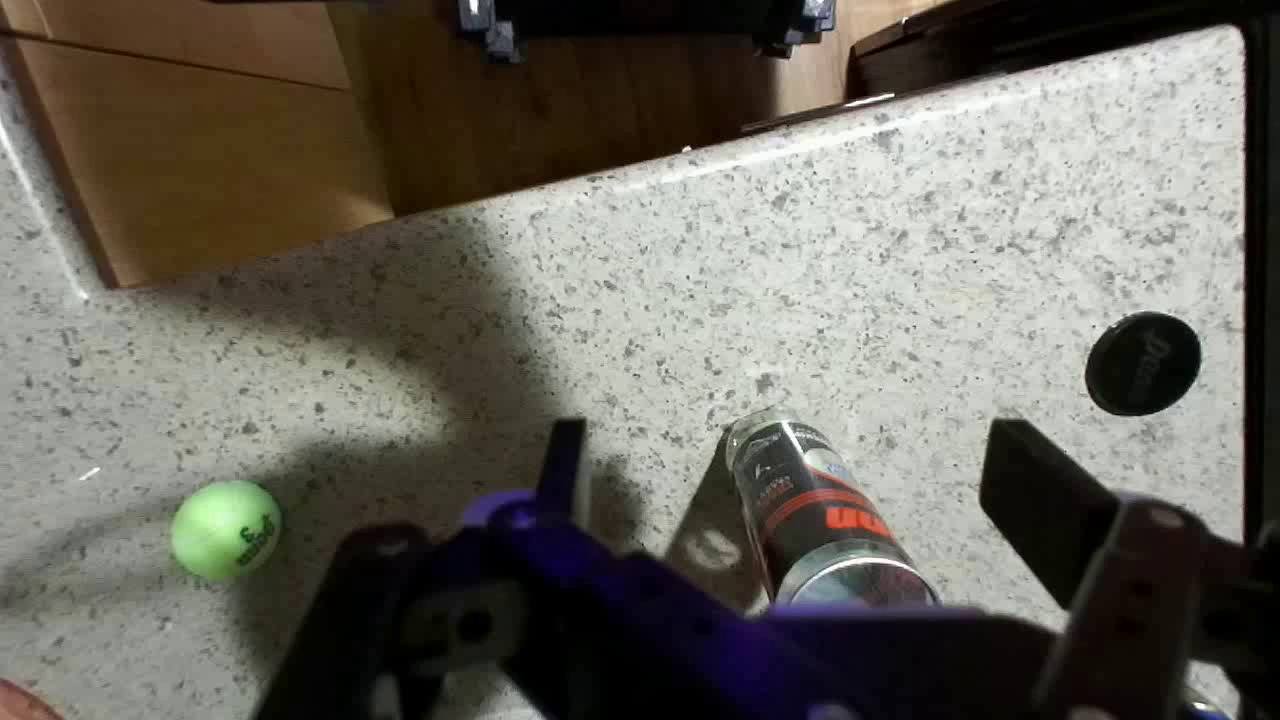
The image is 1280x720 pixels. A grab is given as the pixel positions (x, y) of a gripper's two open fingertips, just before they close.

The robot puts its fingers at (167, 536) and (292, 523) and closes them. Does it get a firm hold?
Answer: Yes

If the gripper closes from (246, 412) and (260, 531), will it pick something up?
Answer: No

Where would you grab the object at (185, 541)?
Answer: [[194, 473], [262, 574]]

